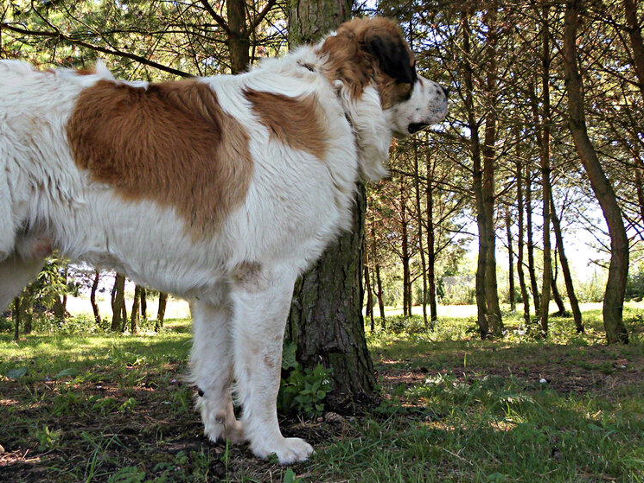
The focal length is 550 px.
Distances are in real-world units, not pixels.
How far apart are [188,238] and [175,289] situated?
0.35m

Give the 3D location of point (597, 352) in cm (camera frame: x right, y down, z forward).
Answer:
(392, 157, 817)

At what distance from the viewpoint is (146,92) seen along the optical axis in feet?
9.57

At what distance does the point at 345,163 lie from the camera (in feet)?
10.4

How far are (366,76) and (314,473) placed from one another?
2.26 metres

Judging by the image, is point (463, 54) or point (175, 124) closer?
point (175, 124)

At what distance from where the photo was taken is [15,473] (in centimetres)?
258

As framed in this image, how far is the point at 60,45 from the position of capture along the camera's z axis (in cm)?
713

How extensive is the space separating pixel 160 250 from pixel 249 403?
93 centimetres

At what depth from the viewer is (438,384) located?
457cm

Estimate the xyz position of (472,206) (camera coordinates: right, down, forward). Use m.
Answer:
(5.12, -1.23, 19.20)

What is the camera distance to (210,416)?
323cm

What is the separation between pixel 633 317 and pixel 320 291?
15.3 m

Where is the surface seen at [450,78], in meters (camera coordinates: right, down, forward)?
(2.32, -2.97, 10.07)

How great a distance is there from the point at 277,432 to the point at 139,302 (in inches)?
656

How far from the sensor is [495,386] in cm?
472

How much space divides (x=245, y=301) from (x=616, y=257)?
7.62 m

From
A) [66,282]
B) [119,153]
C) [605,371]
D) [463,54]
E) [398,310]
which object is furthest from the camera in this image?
[398,310]

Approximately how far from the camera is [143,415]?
366 cm

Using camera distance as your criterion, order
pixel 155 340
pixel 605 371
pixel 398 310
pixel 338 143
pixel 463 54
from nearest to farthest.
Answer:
1. pixel 338 143
2. pixel 605 371
3. pixel 463 54
4. pixel 155 340
5. pixel 398 310

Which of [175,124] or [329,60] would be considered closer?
[175,124]

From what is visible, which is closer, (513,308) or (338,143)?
(338,143)

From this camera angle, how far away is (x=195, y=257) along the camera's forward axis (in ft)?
9.43
